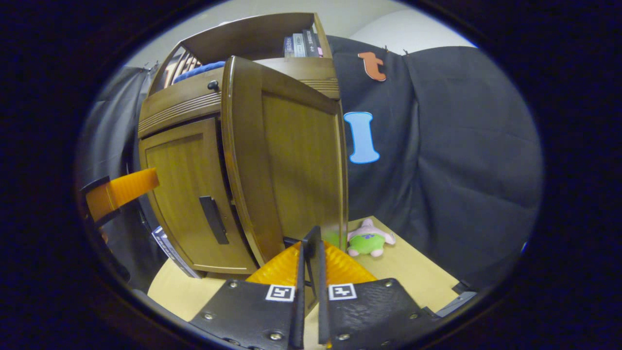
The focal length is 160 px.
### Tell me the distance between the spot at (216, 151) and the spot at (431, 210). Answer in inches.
about 46.9 in

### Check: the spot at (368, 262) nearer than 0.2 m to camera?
no

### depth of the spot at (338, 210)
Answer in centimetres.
about 37.1 cm

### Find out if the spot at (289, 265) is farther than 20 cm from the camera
no

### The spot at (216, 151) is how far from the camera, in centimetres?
about 26.6 cm

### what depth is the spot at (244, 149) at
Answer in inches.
about 5.1 in

